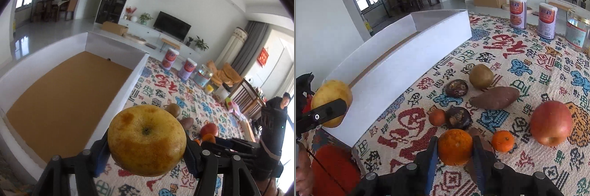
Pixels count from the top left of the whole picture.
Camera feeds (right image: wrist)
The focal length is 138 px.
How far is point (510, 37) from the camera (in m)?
0.38
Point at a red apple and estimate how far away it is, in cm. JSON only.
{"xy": [550, 122], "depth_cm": 14.2}
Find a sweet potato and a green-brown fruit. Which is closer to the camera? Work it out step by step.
Sweet potato: pixel (494, 97), depth ≈ 21.8 cm
Green-brown fruit: pixel (481, 76), depth ≈ 24.6 cm
Comparison: 21.8 < 24.6
Closer: sweet potato
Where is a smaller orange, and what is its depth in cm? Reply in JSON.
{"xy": [503, 141], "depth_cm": 17.8}
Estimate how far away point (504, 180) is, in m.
0.06
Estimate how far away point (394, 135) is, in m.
0.25
